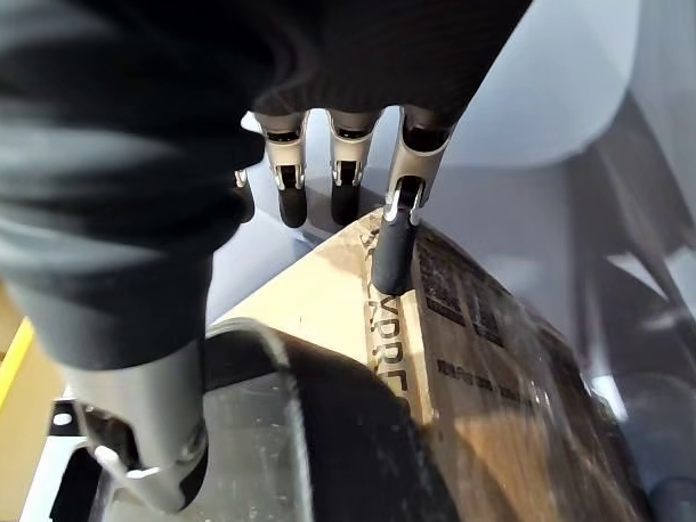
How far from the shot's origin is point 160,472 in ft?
0.27

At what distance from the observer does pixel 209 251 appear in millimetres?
63

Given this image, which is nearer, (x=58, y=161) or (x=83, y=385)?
(x=58, y=161)

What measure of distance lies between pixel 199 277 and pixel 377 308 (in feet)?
0.23

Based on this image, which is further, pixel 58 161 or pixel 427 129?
pixel 427 129

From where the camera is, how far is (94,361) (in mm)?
61

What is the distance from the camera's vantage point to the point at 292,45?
6.2 cm

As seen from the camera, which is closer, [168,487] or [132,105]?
[132,105]

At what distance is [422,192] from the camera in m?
0.13

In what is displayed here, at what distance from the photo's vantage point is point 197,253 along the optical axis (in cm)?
6.1

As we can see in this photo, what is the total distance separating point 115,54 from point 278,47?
26mm

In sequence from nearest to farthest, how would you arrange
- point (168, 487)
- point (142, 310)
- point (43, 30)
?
1. point (43, 30)
2. point (142, 310)
3. point (168, 487)

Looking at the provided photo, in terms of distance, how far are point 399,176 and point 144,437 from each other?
0.11m

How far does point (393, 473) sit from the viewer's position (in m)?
0.09

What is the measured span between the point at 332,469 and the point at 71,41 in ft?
0.28

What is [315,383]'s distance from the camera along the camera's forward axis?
0.09 meters

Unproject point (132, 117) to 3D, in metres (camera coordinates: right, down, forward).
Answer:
(-0.028, -0.019, 0.046)

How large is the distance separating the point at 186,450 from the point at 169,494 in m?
0.01

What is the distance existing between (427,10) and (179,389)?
0.281 ft

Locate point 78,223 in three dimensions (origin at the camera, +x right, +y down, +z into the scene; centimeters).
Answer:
(-3.8, -0.5, 4.9)

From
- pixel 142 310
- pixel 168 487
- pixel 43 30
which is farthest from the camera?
pixel 168 487

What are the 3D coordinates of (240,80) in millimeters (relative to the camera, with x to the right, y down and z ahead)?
(-17, -28, 56)

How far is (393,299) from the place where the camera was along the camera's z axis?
0.12 m
